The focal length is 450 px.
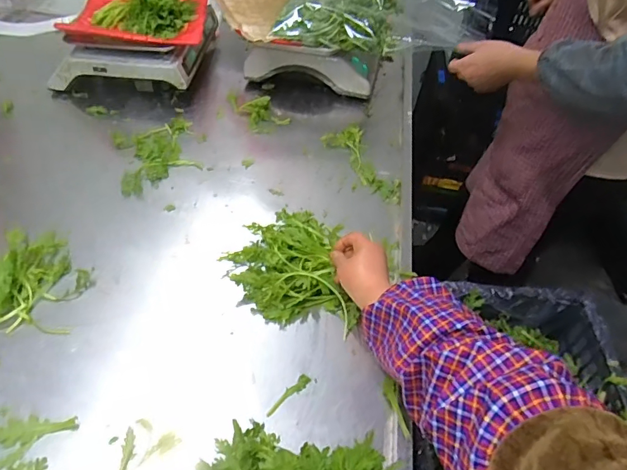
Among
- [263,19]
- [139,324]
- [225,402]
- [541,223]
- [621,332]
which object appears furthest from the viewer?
[621,332]

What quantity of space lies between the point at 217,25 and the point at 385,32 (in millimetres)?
489

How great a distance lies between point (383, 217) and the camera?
0.778 m

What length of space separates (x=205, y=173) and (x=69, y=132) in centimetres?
31.4

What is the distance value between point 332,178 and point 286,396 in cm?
41.5

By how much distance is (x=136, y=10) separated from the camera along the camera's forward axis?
0.958 metres

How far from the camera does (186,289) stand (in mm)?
663

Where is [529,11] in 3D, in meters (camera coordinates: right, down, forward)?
(0.550, -0.571, 1.152)

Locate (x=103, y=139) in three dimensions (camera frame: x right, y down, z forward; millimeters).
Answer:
(-418, -191, 883)

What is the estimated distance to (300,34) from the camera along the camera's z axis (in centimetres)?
90.1

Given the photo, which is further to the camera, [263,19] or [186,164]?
[263,19]

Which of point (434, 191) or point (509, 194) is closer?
point (509, 194)

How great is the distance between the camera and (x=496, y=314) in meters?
0.863

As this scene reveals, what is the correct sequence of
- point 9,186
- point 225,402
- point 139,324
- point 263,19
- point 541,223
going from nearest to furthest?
point 225,402
point 139,324
point 9,186
point 541,223
point 263,19

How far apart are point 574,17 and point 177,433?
0.856m

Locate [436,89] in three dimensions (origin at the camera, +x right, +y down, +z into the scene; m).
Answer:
(0.441, -0.524, 1.615)

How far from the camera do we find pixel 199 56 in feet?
3.340

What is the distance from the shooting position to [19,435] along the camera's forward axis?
0.507 meters

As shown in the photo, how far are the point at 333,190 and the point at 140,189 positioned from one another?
34.1cm

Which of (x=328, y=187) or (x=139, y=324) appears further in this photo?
(x=328, y=187)

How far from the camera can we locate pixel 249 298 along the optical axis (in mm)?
658

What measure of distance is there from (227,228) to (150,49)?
47.4 cm

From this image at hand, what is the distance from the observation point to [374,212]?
0.785 metres
